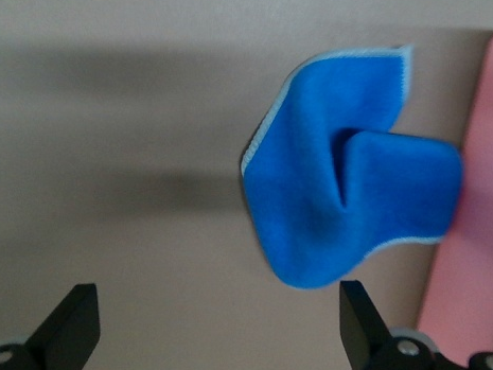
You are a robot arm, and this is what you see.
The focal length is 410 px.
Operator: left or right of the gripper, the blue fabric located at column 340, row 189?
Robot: Right.
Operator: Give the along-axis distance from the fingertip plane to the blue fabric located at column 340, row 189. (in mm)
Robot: Roughly 125 millimetres.
